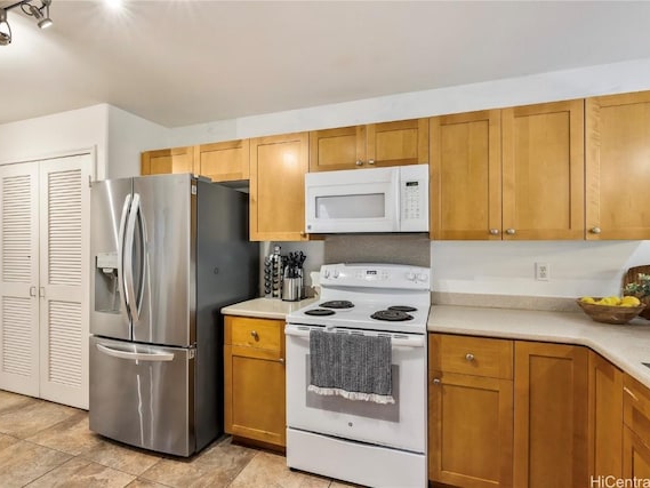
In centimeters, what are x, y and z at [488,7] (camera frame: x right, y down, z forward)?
(75, -109, 160)

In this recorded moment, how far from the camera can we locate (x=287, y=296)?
2.55 meters

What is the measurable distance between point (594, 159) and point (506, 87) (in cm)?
79

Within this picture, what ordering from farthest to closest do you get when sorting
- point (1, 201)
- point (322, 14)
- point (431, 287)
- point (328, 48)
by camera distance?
point (1, 201) → point (431, 287) → point (328, 48) → point (322, 14)

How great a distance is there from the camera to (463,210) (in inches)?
81.3

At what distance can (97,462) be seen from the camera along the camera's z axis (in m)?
2.06

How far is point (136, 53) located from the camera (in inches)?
75.9

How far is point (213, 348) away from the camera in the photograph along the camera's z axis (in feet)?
7.50

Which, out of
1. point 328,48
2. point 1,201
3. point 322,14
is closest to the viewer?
point 322,14

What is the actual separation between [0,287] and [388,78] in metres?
3.78

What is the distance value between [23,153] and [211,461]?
299cm

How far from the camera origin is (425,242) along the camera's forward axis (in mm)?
2438

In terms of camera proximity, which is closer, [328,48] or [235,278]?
[328,48]

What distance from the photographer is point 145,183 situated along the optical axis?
214 centimetres

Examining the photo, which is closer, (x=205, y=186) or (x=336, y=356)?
(x=336, y=356)

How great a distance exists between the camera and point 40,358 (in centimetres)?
289

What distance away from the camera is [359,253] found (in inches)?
101

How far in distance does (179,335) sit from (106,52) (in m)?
1.68

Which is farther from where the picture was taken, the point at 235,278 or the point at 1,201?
the point at 1,201

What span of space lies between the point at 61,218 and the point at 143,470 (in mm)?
2045

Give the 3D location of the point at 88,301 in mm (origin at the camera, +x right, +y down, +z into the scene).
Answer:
(-1870, 452, 2678)

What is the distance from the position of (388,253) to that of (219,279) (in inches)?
47.6

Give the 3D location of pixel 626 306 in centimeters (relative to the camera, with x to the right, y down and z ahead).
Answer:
(153, 32, 177)
